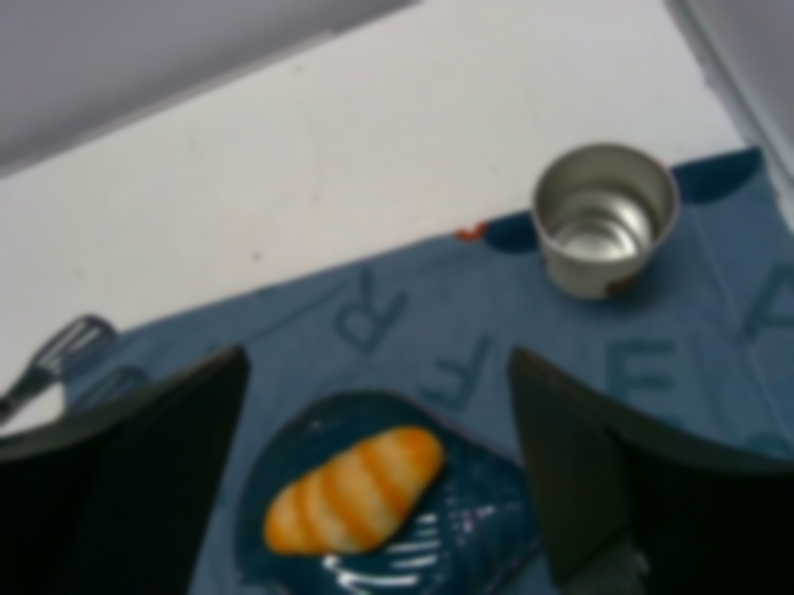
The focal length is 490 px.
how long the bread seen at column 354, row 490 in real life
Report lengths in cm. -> 13.1 centimetres
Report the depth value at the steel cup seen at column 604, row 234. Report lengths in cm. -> 34.0 centimetres
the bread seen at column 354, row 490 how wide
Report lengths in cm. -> 6.0 centimetres
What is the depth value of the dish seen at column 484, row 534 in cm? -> 29.4 centimetres
